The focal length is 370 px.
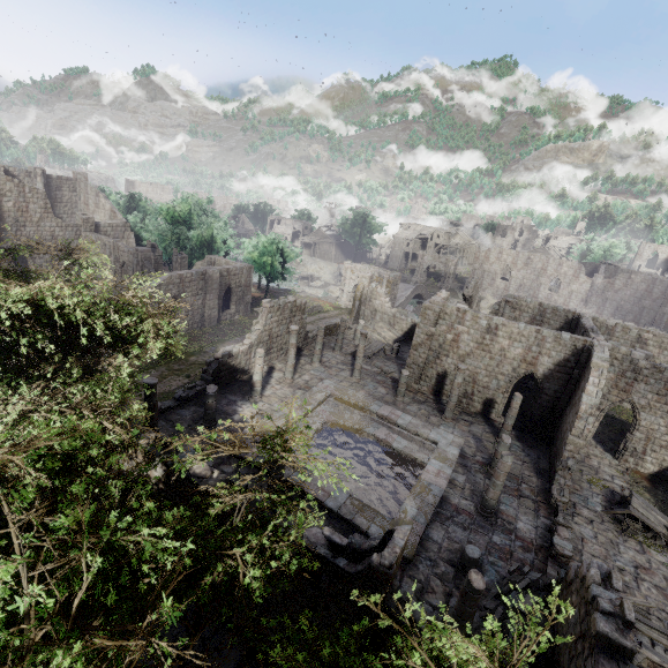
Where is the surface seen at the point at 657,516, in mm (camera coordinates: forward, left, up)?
(17667, -15693, -8845)

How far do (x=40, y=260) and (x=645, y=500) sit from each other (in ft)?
183

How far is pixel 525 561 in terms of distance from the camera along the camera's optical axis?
48.5 ft

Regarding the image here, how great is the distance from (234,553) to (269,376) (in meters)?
20.4

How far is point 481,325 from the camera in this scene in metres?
24.5

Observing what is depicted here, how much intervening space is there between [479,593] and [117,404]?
10401 mm

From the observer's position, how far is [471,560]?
13.6m

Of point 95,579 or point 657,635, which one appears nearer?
point 95,579

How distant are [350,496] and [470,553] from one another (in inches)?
202

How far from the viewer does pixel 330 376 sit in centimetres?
2729

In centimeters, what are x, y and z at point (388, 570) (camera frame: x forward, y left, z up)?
(727, -107, -464)

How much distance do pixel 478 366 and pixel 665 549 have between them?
12594 millimetres

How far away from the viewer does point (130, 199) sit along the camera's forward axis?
68.0 meters

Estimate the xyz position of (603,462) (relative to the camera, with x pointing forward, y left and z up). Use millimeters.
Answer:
(22191, -16445, -7788)

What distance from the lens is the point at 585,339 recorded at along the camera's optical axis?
855 inches

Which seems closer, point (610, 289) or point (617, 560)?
point (617, 560)

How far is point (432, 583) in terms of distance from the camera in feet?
44.1

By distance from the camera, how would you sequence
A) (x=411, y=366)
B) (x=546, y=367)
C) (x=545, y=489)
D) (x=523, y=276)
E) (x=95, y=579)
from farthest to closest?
1. (x=523, y=276)
2. (x=411, y=366)
3. (x=546, y=367)
4. (x=545, y=489)
5. (x=95, y=579)

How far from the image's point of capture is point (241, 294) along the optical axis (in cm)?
4075

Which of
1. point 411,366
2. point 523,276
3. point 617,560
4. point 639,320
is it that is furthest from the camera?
point 523,276

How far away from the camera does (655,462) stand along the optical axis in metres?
21.3

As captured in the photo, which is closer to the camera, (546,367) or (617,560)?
(617,560)

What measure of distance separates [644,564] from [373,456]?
12.4m
